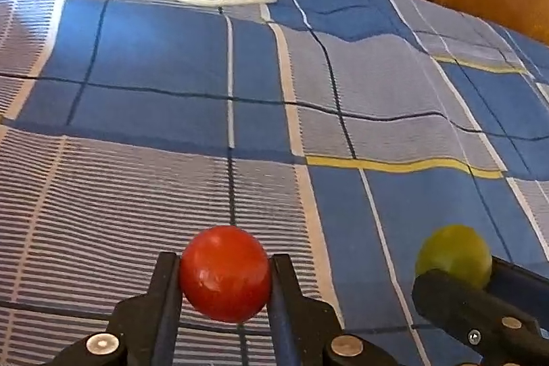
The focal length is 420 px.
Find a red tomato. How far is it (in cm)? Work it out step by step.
Location: (223, 262)
Edges: (224, 226), (224, 321)
Span in pixels = 321 − 226 = 95 px
Real span ≈ 2.6 cm
Depth = focal length × real span / span in pixels = 420 × 2.6 / 95 = 11.5 cm
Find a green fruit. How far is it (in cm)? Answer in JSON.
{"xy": [456, 250], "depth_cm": 13.7}
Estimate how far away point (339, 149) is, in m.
0.247
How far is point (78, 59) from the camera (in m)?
0.269
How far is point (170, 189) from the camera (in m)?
0.204
